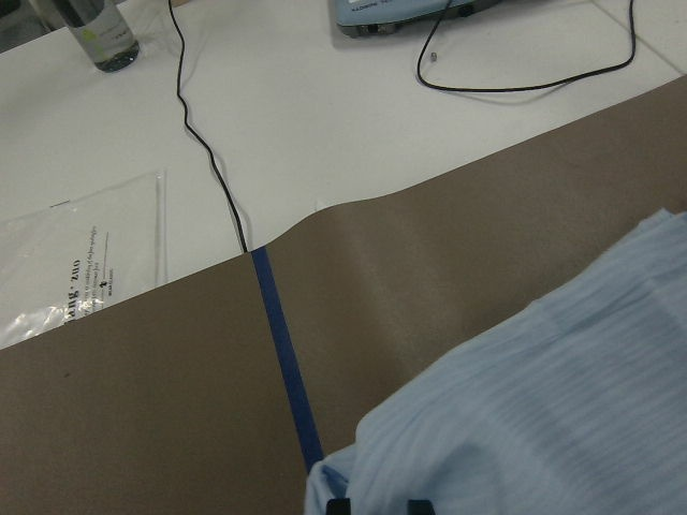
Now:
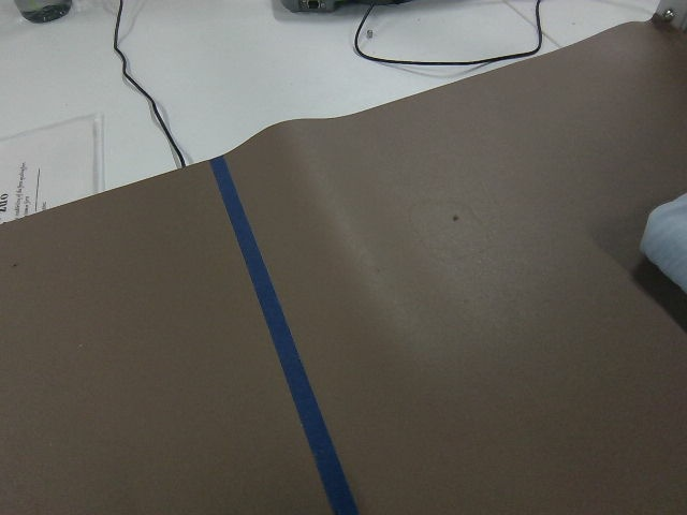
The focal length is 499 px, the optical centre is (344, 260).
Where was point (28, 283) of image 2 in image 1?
[75, 399]
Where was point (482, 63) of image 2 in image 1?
[560, 85]
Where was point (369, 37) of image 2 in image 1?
[433, 60]
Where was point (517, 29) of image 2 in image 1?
[606, 36]
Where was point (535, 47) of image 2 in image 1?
[626, 58]
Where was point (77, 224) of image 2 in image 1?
[121, 330]
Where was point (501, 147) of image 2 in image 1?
[573, 232]
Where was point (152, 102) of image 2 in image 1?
[211, 154]
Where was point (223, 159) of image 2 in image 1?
[265, 250]
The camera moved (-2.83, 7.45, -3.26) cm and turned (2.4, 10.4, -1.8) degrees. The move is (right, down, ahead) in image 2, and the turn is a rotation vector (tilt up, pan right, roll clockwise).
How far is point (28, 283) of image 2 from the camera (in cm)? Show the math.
Same point in image 1: (75, 399)
Lens distortion: small
Corrected for the turn = (75, 399) rotated by (-2.4, -10.4, 1.8) degrees = (-67, 430)
Shift in y = 430 - 283 = 147 px
Pixels from centre = 430 - 260 = 170 px
Depth = (focal length × move down - pixels from centre × move ahead) / shift = (499 × 7.45 - 170 × (-3.26)) / 147 = (3717.55 - (-554.2)) / 147 = 4271.75 / 147 = 29.1 cm
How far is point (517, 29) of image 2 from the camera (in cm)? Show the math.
Same point in image 1: (606, 36)
Lens distortion: small
Corrected for the turn = (606, 36) rotated by (-2.4, -10.4, 1.8) degrees = (502, 82)
Shift in y = 82 - 29 = 53 px
Pixels from centre = 82 - 260 = -178 px
Depth = (focal length × move down - pixels from centre × move ahead) / shift = (499 × 7.45 - (-178) × (-3.26)) / 53 = (3717.55 - 580.28) / 53 = 3137.27 / 53 = 59.2 cm
